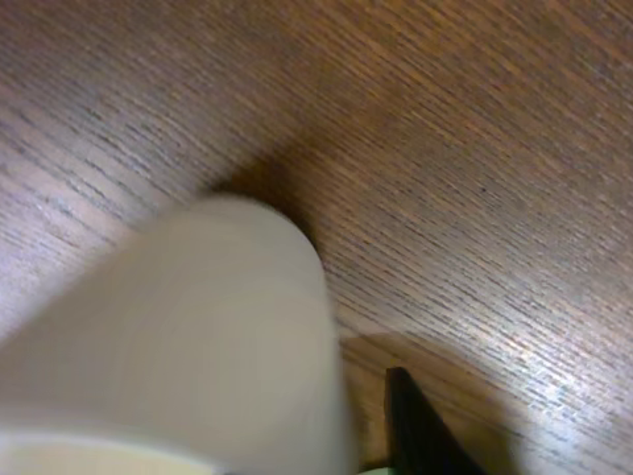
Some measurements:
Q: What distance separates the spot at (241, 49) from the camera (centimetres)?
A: 10.9 cm.
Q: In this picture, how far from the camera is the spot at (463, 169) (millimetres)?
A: 111 mm.
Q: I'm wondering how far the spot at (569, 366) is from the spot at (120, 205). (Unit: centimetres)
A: 15.3 cm.
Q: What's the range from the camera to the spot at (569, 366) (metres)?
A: 0.133 m.
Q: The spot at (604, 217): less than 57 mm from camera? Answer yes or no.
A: No.
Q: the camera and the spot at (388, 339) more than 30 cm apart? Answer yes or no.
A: No.
